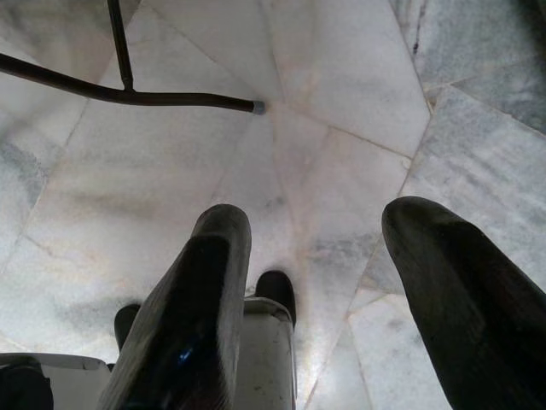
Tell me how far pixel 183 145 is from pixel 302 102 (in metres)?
0.245

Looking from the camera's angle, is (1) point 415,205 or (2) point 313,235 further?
(2) point 313,235

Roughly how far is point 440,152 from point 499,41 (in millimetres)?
251

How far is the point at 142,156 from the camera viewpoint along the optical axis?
672 mm

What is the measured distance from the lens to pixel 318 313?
24.56 inches

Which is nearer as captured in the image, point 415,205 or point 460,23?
point 415,205

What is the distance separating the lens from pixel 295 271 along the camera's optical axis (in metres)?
0.633

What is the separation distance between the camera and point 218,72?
682 millimetres

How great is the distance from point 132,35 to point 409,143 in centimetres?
59.6

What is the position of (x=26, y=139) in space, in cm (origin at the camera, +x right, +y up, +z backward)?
(-50.5, 12.7, -69.5)

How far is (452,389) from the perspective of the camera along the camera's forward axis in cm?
7.1

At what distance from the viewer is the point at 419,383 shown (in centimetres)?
60.4

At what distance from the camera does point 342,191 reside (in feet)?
2.107

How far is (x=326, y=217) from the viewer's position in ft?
2.096

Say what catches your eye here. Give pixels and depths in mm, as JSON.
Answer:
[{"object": "floor", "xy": [341, 102], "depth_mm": 662}]

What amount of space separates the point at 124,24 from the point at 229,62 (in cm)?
23.8

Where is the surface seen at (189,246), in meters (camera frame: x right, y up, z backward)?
(-0.018, -0.010, -0.074)

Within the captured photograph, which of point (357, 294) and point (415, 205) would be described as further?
point (357, 294)
